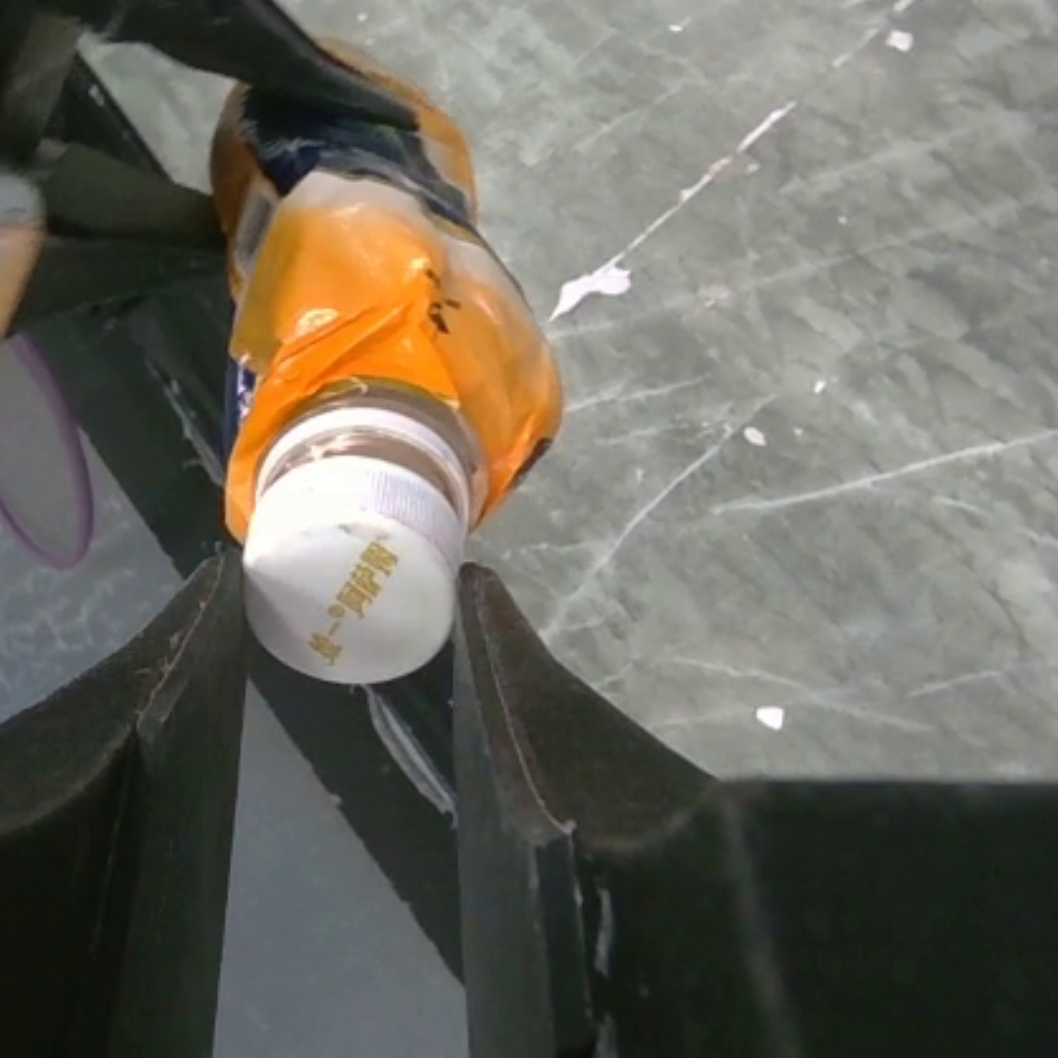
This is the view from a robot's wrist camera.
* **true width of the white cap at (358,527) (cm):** 3
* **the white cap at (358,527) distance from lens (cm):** 14
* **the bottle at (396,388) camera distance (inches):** 6
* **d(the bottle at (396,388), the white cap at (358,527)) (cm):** 3
